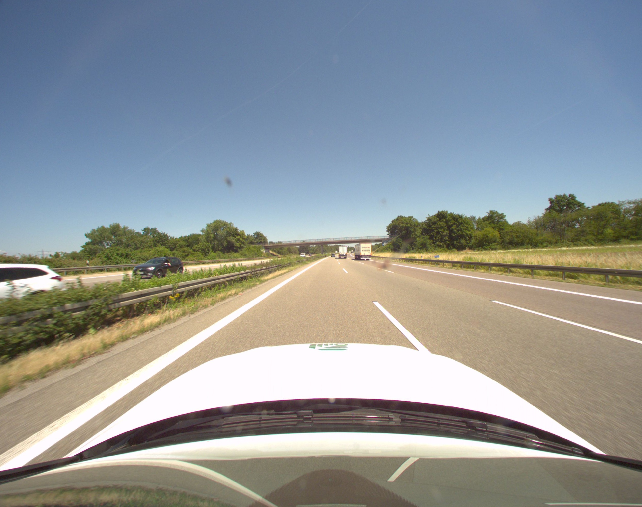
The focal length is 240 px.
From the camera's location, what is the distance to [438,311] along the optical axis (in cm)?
624

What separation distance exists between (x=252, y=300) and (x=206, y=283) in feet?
8.74

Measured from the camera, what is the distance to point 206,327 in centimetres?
502

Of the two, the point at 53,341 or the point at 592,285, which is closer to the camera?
the point at 53,341

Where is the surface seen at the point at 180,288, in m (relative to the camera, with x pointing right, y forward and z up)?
(-4.71, 7.80, -1.16)

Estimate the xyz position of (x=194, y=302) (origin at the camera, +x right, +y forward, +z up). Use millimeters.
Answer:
(-4109, 7545, -1558)

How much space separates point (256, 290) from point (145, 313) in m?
4.51

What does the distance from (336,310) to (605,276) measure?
16009 millimetres

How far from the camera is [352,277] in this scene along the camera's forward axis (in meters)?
15.3

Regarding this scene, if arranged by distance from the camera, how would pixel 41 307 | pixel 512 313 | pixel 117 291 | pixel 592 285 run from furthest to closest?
pixel 592 285 > pixel 512 313 > pixel 117 291 > pixel 41 307

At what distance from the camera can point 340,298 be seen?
8180 millimetres

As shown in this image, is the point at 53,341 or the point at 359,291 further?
the point at 359,291

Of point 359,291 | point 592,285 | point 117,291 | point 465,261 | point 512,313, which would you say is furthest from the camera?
point 465,261

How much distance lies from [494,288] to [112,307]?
12.7m

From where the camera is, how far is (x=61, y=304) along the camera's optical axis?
14.1 feet

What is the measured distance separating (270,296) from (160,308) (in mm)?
3274

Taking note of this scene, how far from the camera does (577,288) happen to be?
9947 mm

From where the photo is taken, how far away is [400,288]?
34.3 ft

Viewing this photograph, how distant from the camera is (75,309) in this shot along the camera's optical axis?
4.61 m

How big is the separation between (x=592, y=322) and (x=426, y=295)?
4012 millimetres

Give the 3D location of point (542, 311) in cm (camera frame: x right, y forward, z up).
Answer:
(548, 608, -149)

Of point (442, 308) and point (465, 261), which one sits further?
point (465, 261)

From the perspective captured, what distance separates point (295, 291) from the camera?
32.4ft
